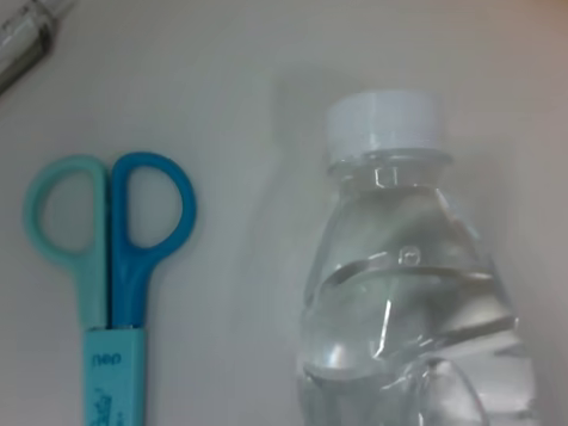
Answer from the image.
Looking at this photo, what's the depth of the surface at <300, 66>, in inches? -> Close to 9 in.
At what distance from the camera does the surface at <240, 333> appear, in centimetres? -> Close to 22 cm.
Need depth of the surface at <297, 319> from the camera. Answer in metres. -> It's about 0.22 m away.
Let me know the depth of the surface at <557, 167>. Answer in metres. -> 0.23 m.
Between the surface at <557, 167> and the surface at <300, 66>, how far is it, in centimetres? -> About 9 cm.
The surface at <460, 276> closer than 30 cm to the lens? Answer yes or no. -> yes
